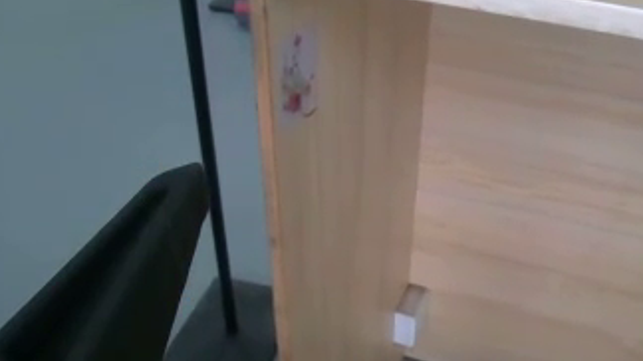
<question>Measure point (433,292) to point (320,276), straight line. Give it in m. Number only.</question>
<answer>0.46</answer>
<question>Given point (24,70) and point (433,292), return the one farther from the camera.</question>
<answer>point (24,70)</answer>
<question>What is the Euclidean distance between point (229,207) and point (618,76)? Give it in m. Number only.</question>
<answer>1.16</answer>
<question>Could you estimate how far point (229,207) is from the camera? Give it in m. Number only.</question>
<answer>1.77</answer>
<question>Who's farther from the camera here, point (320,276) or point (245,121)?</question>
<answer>point (245,121)</answer>
